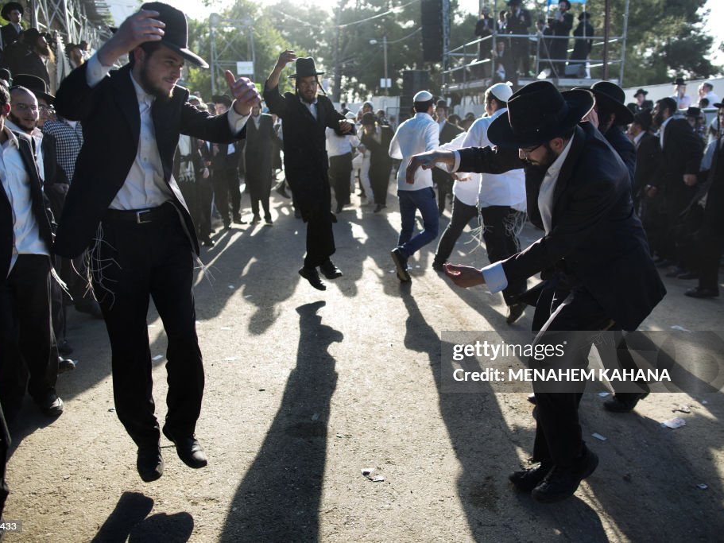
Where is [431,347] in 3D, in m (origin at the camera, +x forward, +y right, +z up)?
(5.30, 0.61, -0.66)

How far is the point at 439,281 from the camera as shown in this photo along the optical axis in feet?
24.5

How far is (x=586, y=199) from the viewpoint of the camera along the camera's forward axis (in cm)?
291

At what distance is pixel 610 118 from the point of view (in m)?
4.57

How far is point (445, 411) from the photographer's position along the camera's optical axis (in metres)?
4.14

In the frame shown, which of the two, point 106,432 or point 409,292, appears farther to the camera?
point 409,292

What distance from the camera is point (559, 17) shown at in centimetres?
1725

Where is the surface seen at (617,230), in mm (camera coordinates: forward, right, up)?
(3120, 1302, 211)

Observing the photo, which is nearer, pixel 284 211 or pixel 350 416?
pixel 350 416

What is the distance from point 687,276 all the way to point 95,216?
753 cm

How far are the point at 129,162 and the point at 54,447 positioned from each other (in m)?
1.89

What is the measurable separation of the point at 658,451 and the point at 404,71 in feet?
71.4

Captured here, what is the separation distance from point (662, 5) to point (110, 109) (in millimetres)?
48226

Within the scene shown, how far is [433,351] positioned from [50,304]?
2970mm

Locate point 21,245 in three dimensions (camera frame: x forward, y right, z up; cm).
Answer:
(397, -222, 17)

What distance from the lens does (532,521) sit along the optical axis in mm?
3001

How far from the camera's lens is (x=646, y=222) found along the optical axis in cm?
912

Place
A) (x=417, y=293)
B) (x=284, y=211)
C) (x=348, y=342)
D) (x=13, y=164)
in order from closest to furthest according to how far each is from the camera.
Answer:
(x=13, y=164)
(x=348, y=342)
(x=417, y=293)
(x=284, y=211)

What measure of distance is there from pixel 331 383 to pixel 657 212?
6.60 meters

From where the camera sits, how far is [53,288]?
4.44 meters

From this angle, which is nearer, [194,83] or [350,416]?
[350,416]

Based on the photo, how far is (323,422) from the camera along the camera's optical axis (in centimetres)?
399

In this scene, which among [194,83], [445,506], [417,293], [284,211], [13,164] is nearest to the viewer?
[445,506]
